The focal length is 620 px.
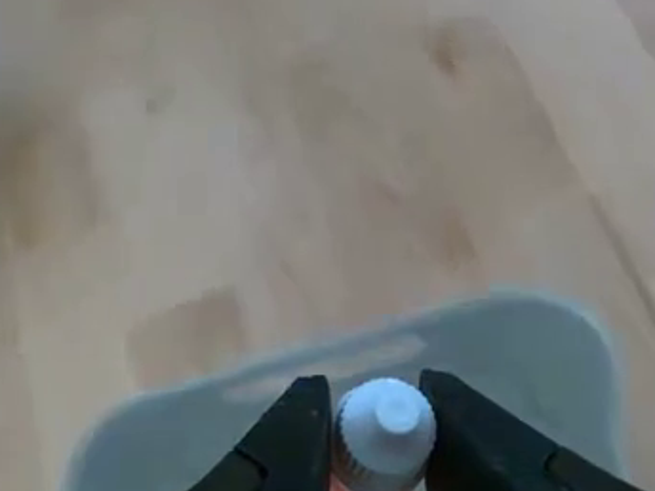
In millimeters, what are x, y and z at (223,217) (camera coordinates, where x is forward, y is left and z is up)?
(249, 42, 11)

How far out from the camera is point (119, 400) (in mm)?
231

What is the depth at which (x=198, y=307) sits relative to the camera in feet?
0.78

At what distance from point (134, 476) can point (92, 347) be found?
0.327ft

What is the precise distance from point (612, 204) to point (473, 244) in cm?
5.1

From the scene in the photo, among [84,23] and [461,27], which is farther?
[84,23]

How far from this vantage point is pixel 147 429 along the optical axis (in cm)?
15.3

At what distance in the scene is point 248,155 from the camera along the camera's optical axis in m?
0.26

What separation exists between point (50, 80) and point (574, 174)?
0.23 metres

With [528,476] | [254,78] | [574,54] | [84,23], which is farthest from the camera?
[84,23]

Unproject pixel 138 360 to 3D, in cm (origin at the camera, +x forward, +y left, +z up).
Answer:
(23.6, 7.4, -4.5)

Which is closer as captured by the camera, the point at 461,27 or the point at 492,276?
the point at 492,276

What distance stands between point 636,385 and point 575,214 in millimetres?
63

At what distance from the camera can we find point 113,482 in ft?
0.49

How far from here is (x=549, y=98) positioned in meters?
0.24

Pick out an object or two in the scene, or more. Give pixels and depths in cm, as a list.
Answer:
- small orange food coloring bottle (377, 446): 8.4 cm

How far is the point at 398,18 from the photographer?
10.41 inches

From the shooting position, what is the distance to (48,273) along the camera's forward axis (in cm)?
25.5
